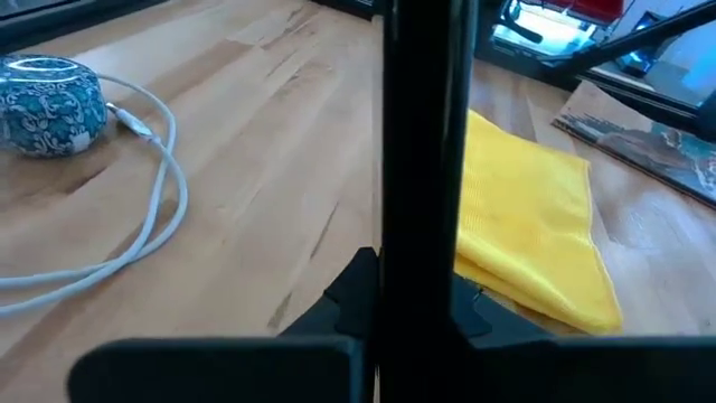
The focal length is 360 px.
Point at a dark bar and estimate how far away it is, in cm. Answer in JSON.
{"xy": [429, 31], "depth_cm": 5.2}
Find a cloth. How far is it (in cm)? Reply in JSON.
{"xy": [528, 253], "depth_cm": 24.1}
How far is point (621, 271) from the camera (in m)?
0.27
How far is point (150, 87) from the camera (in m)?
0.30
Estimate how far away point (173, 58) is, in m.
0.34
